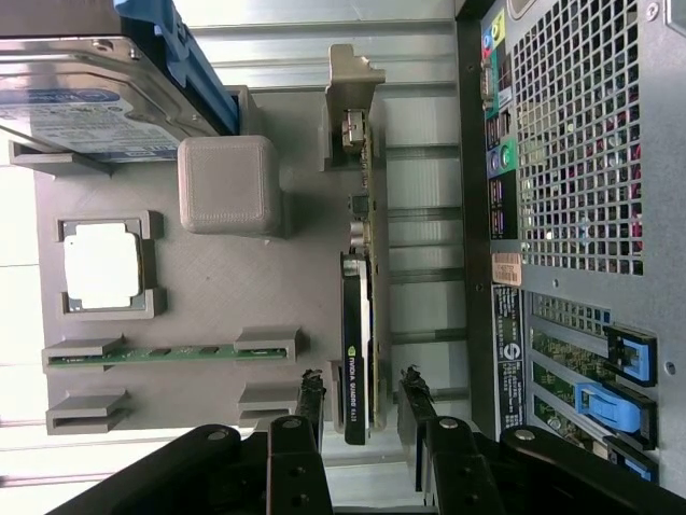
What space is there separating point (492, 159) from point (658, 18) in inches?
4.93

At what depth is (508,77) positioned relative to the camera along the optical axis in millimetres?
223

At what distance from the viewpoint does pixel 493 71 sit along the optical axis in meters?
0.239

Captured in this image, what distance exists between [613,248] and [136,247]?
239mm

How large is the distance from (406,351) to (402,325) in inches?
0.68

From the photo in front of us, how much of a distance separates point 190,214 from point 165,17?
0.185 feet

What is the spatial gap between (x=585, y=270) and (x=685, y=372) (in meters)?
0.053

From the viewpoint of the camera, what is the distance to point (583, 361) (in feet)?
0.591

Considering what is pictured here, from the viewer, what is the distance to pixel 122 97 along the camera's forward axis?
0.153m

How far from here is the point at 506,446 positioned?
0.098 m

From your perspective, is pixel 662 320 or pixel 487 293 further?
pixel 487 293

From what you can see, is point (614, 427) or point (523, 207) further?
point (523, 207)

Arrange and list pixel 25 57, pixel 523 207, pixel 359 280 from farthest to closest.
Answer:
1. pixel 523 207
2. pixel 359 280
3. pixel 25 57

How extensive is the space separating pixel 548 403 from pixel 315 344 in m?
0.142

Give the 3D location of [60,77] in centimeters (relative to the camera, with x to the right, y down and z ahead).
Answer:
(-9.0, -5.7, 13.4)

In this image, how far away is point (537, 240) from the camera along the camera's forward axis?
7.91 inches

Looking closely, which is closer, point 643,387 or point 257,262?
point 643,387

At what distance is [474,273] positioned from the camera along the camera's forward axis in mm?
261

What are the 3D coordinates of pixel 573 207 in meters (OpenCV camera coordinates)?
(0.095, -0.021, 0.174)

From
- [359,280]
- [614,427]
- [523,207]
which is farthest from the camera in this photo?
[523,207]

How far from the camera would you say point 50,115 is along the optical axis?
169mm

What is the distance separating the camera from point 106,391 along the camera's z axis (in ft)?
0.868

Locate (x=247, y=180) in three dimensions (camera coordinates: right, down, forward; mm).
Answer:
(-28, -23, 126)
